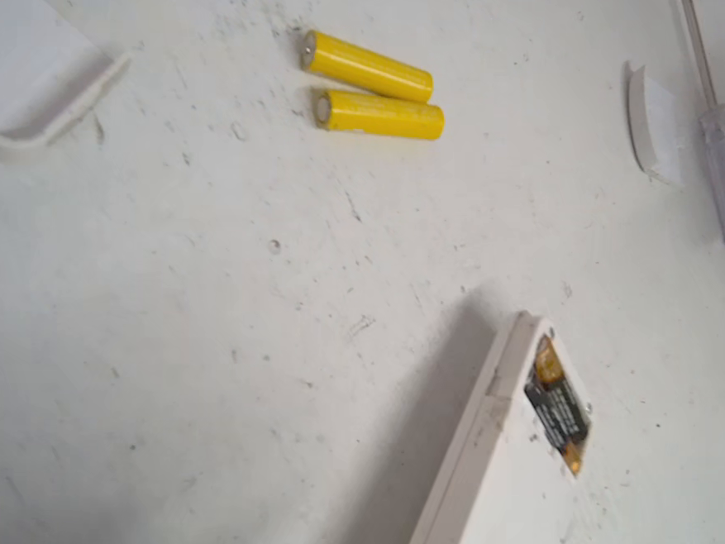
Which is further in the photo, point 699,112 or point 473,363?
point 699,112

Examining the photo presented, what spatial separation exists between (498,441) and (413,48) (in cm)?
13.0

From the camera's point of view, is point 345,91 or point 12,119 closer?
point 12,119

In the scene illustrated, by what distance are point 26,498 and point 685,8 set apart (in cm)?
39.0

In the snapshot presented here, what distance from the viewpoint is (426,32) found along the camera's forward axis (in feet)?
0.69

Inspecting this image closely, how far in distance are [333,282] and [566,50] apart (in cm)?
17.1

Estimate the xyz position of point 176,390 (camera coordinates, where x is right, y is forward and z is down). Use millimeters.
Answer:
(-43, 129, 27)

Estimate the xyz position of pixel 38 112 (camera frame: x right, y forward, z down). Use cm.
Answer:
(-7.1, 13.1, -3.1)

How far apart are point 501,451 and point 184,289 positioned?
9.3cm

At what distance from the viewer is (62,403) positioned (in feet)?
0.38

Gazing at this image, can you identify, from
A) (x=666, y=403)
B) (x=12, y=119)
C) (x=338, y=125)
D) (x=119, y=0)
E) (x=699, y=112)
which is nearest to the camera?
(x=12, y=119)

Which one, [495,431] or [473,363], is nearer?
[495,431]

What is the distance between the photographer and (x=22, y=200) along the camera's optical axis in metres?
0.12

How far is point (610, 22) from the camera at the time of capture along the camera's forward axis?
0.29 metres

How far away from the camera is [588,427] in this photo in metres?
0.18

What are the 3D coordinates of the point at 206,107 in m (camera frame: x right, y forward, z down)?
(-0.040, 0.155, -0.039)

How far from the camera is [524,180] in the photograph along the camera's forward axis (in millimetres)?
221

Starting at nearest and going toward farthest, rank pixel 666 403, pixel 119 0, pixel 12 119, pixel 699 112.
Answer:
pixel 12 119 → pixel 119 0 → pixel 666 403 → pixel 699 112

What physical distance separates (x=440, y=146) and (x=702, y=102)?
0.22 meters

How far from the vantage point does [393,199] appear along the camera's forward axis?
0.597ft

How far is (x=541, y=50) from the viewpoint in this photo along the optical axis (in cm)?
25.0

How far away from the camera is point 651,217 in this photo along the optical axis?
26.9 cm
